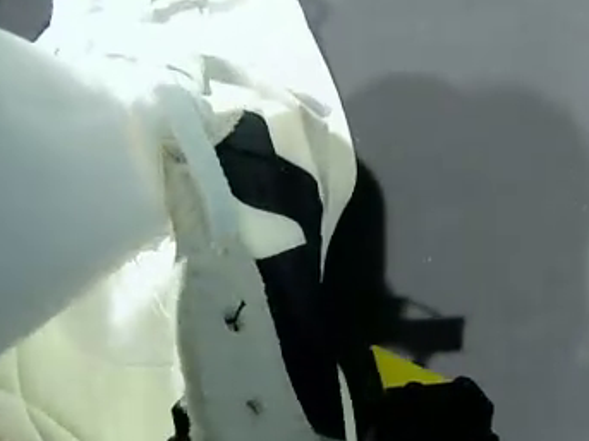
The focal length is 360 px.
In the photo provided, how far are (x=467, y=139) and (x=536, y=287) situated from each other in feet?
0.250

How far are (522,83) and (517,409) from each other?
6.41 inches

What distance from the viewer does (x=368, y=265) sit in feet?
0.490

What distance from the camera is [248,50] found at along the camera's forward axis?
0.141 metres

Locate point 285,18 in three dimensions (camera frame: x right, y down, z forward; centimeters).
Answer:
(-0.6, -8.9, 14.4)

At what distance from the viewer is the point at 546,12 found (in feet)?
0.435

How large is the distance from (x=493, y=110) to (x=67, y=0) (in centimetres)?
24.2

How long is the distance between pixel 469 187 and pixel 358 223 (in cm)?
5.1

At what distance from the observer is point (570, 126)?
5.28 inches

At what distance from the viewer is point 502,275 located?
14.2 centimetres

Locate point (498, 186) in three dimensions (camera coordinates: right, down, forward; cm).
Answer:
(8.9, -1.5, 14.1)

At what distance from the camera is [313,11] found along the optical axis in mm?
148

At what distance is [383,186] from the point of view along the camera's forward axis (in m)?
0.147

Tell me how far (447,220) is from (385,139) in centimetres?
4.3

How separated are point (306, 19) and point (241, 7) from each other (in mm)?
30

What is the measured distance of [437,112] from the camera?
0.470 ft

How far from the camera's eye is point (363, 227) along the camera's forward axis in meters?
0.149

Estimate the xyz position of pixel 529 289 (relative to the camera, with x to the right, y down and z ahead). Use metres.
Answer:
(0.107, 0.032, 0.140)
